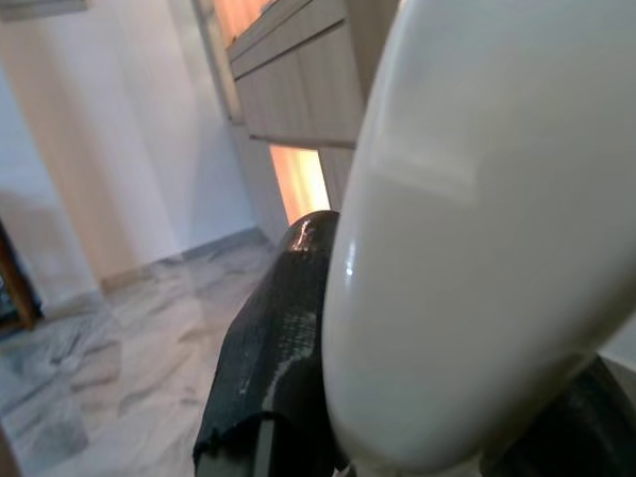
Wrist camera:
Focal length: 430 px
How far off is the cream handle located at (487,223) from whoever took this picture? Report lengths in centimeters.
Approximately 6.0 cm.

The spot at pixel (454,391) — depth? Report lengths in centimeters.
Estimated at 6.7 cm.

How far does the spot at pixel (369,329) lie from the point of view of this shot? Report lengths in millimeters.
Looks like 72 mm.

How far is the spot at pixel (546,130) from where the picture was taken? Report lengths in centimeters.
Looks like 5.3 cm.

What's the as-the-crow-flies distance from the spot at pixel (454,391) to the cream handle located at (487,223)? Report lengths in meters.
Estimated: 0.027 m.

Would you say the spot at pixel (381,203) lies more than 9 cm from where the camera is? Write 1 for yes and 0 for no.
0

